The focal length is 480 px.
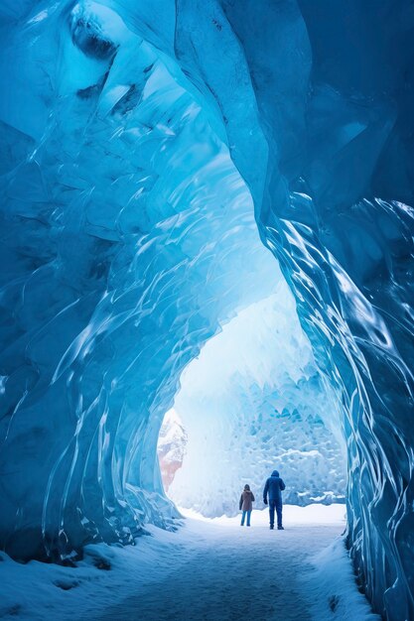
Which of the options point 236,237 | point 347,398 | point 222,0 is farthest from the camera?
point 236,237

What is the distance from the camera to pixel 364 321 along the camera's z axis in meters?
3.41

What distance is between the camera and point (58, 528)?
5855mm

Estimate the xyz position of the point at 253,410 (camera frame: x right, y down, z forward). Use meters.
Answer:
(1.76, 3.77, 18.30)

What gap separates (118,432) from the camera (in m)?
9.41

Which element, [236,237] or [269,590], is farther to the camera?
[236,237]

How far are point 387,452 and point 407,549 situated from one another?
0.71m

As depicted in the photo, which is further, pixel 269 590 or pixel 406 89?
pixel 269 590

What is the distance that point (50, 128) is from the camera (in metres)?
5.19

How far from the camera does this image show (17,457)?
5531 mm

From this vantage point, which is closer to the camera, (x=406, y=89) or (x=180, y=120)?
(x=406, y=89)

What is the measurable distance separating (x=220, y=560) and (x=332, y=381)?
314 centimetres

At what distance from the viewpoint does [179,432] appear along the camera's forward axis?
29.3 m

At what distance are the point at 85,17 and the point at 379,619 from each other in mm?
5755

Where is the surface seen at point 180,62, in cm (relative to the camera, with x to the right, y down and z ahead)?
(-26, -241, 472)

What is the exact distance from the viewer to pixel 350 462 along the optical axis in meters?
6.71

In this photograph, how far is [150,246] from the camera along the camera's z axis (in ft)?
24.7

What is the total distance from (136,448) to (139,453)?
0.61m

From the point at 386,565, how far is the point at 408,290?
210cm

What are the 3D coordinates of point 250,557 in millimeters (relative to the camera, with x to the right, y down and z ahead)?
(609, 3437, 6750)

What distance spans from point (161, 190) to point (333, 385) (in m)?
4.06

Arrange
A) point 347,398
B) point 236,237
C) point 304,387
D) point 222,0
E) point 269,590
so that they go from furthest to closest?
point 304,387
point 236,237
point 347,398
point 269,590
point 222,0

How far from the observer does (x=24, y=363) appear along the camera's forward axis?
5551 mm
